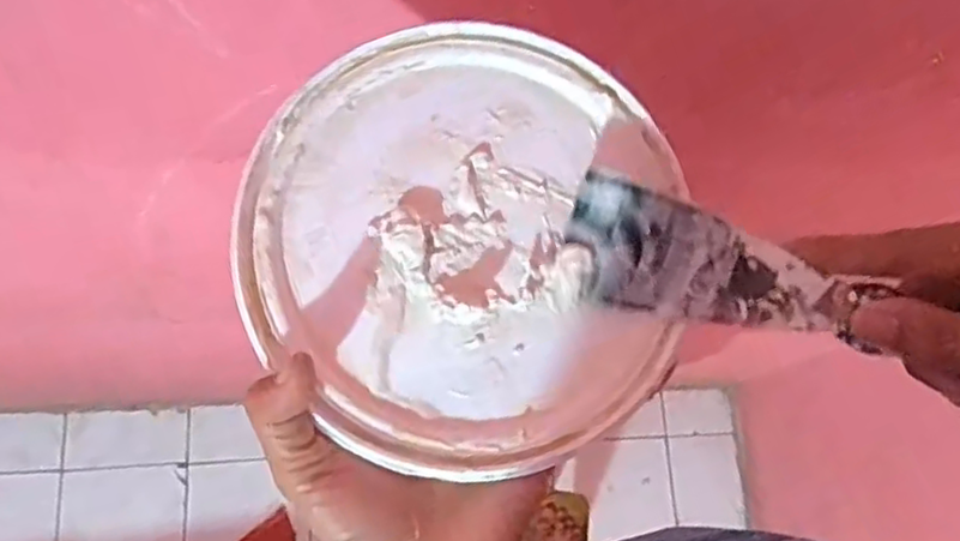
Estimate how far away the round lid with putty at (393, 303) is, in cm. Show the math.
Opposite edges: (459, 22), (459, 483)
True span ~ 18.2 cm
Span in the image = 483 - 22 = 461 px
Focal length ~ 790 px
Depth = focal length * true span / span in the image = 790 * 18.2 / 461 = 31.2 cm
